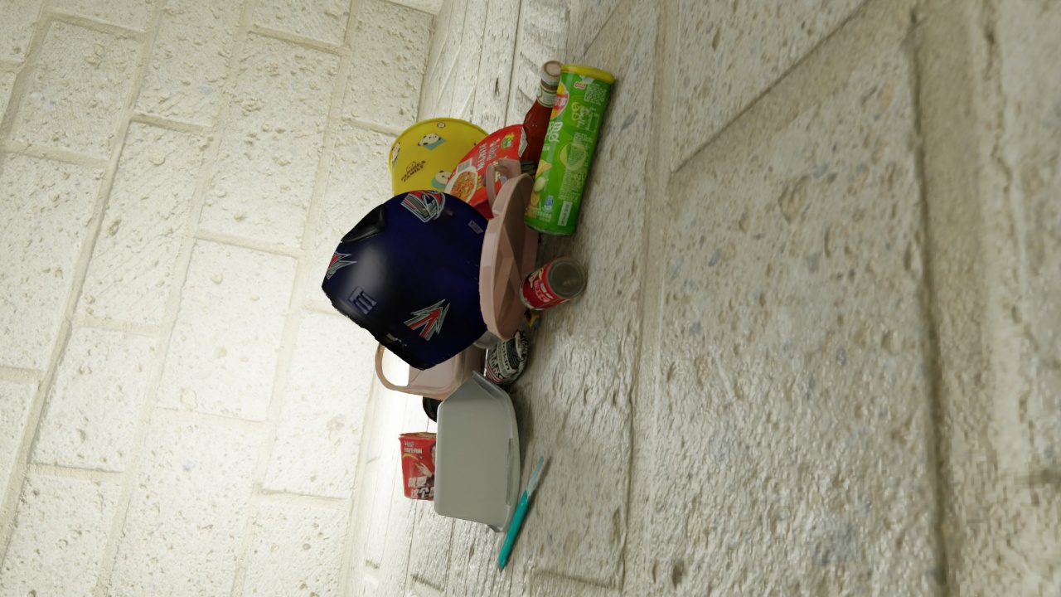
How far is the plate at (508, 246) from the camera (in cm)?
104.5
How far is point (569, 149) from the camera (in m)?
0.970
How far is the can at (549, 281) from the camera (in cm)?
100.1
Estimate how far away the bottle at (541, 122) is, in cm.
110.2
